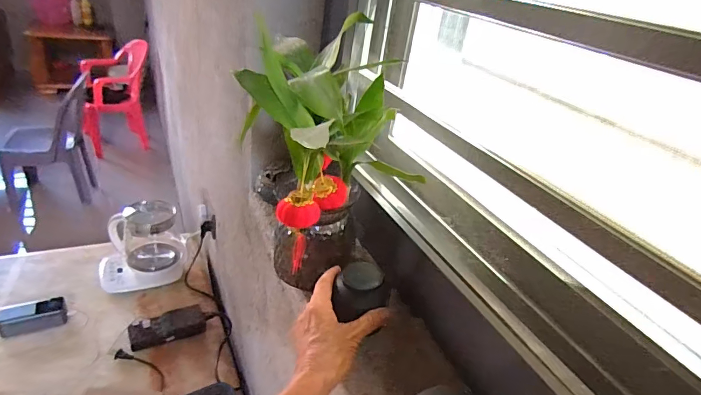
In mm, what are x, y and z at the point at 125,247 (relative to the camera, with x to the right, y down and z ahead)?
(-611, 137, 1172)

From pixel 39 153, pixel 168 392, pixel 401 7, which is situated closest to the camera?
pixel 401 7

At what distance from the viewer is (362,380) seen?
1.436 feet

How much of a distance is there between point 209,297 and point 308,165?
33.75 inches

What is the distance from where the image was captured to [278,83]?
408 mm

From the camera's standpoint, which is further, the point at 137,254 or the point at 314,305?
the point at 137,254

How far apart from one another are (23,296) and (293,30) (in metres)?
0.966

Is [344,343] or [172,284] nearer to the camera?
[344,343]

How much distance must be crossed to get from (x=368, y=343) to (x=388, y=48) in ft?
1.265

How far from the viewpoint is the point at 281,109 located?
41.1 cm

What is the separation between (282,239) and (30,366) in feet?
2.522

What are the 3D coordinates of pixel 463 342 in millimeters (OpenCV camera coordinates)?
(113, 146, 430)

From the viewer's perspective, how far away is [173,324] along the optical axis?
1.015 m

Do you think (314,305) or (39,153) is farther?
(39,153)

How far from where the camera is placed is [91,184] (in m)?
2.245

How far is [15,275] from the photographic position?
3.657 ft

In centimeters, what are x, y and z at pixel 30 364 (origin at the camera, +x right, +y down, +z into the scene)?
(-68.0, 35.6, 90.9)

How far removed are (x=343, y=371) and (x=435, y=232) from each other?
186 mm

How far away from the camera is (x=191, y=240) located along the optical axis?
51.94 inches

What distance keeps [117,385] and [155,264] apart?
1.152ft

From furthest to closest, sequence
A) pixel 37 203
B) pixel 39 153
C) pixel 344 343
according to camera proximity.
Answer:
pixel 37 203
pixel 39 153
pixel 344 343

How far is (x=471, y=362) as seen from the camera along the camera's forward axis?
418 millimetres

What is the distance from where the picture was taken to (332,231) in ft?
1.680
